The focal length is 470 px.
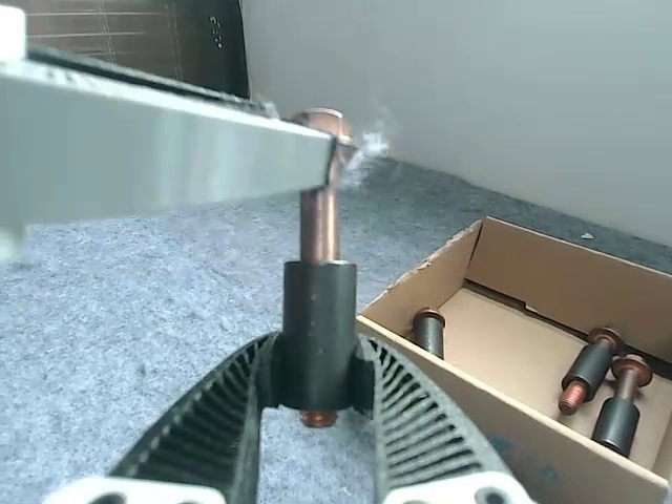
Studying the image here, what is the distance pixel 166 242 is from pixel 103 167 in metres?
0.37

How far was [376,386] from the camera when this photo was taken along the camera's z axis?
102 mm

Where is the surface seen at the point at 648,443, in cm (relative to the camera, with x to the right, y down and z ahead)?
(15.5, 9.8, 24.4)

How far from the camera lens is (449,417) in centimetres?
9.1

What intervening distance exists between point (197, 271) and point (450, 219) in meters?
0.23

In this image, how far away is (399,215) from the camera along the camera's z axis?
461mm

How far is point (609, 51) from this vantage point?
388 mm

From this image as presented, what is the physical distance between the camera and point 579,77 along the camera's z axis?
0.41 metres

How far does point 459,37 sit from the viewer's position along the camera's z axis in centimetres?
47.4

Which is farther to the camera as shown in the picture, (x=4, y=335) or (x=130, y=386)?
(x=4, y=335)

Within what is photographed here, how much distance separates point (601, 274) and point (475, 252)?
0.08 meters

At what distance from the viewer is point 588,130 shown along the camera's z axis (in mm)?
423

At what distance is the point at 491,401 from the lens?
20.8 cm

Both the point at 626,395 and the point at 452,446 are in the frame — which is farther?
the point at 626,395

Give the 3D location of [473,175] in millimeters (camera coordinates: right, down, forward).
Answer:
(139, -85, 526)

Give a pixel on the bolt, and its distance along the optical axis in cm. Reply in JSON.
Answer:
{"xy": [318, 221], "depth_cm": 11.6}

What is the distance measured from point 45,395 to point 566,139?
45.2 cm

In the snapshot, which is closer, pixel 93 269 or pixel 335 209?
pixel 335 209
